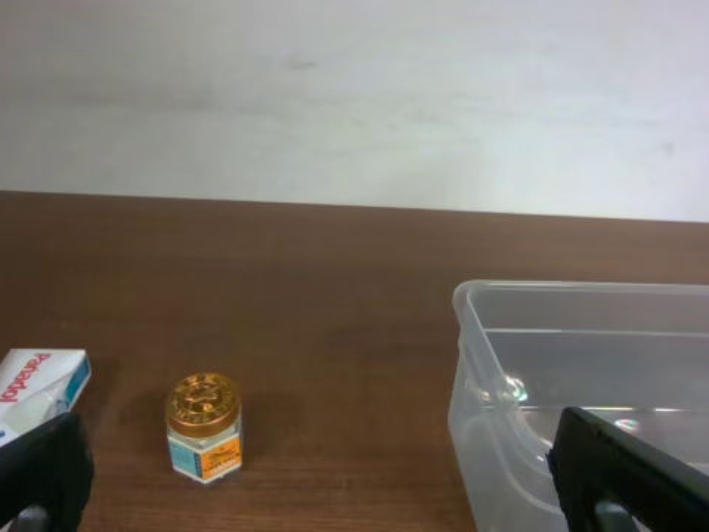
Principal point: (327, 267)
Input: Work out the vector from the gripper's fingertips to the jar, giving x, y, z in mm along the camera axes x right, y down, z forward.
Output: (-64, 49, 155)
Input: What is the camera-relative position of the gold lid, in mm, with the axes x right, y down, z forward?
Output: (-68, 71, 263)
